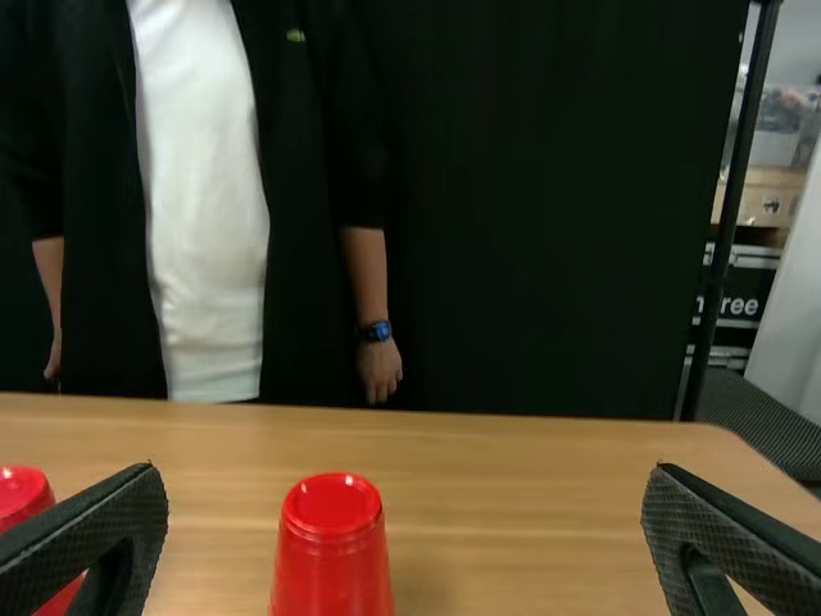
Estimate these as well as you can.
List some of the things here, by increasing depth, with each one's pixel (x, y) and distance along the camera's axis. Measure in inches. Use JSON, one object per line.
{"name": "red plastic cup", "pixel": [332, 560], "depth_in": 11.3}
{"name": "blue wristwatch", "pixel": [381, 330], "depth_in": 28.7}
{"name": "black curtain", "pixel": [558, 161], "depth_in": 29.8}
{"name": "black mesh chair", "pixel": [788, 439], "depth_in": 58.5}
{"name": "brown cardboard box", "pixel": [771, 195], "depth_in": 81.9}

